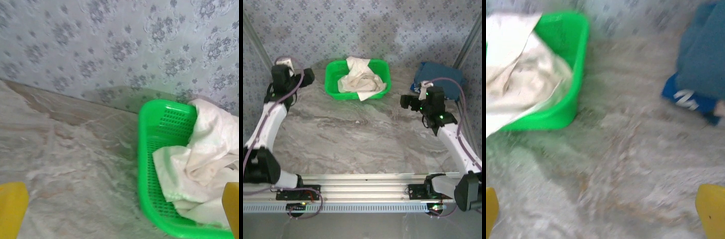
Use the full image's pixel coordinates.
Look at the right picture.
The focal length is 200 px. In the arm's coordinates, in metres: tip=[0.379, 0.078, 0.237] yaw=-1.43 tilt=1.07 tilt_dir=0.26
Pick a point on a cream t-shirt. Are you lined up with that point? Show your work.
Cream t-shirt: at (511, 77)
Going straight down, the gripper lands at: (631, 237)
Error right in the picture ≈ -0.211 m
Error up in the picture ≈ 0.294 m
Picture right, in the arm's axes = (cos(yaw), sin(yaw)) = (cos(-1.43), sin(-1.43)) = (0.140, -0.990)
Picture up, in the arm's axes = (-sin(yaw), cos(yaw)) = (0.990, 0.140)
Move = error right · picture right + error up · picture up = -0.211 · (0.140, -0.990) + 0.294 · (0.990, 0.140) = (0.262, 0.250) m
Goal = tip + move = (0.379, 0.078) + (0.262, 0.250) = (0.641, 0.328) m
Length of the move = √(0.262² + 0.250²) = 0.362 m
Lined up (within 0.02 m)? 0.362 ≥ 0.02, so no
